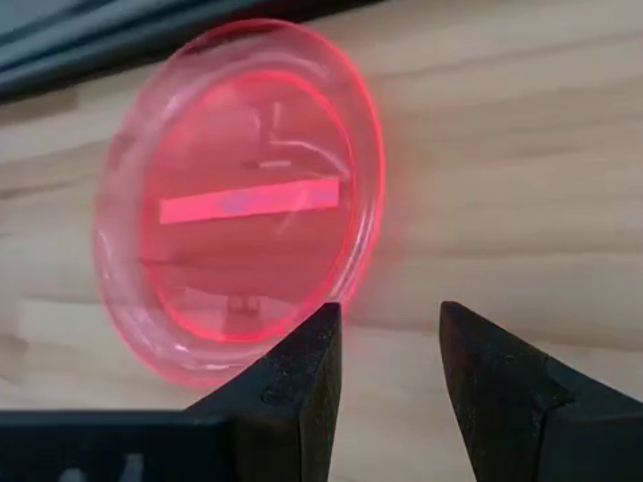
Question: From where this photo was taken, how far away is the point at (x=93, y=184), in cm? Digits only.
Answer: 26.9

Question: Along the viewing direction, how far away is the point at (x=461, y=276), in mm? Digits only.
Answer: 151

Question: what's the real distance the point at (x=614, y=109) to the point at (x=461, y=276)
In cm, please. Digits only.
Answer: 7.4

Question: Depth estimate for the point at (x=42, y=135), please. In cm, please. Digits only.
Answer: 30.7

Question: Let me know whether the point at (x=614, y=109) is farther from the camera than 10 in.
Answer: no

